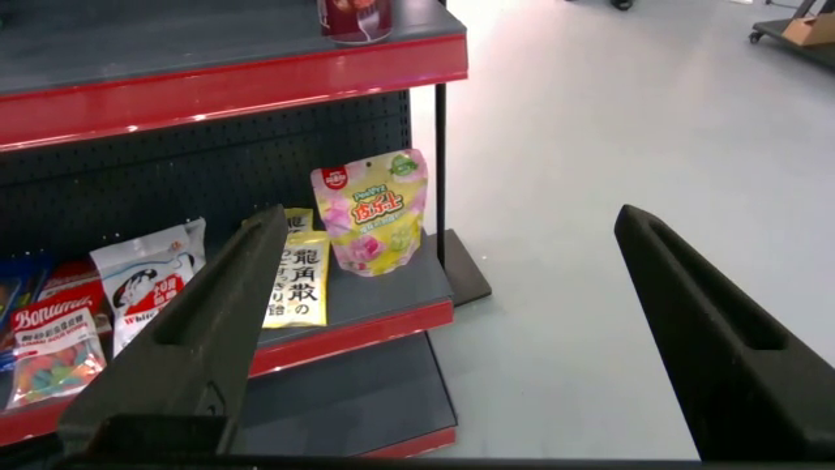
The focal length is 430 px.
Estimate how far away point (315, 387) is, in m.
1.019
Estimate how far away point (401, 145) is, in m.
0.823
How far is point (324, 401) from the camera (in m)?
1.001
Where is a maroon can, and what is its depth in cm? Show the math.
Location: (355, 20)
Edge pixels: (321, 22), (390, 22)
Span in pixels = 390 − 321 = 69 px
True span ≈ 6.0 cm
Depth = focal length × true span / span in pixels = 430 × 6.0 / 69 = 37.4 cm
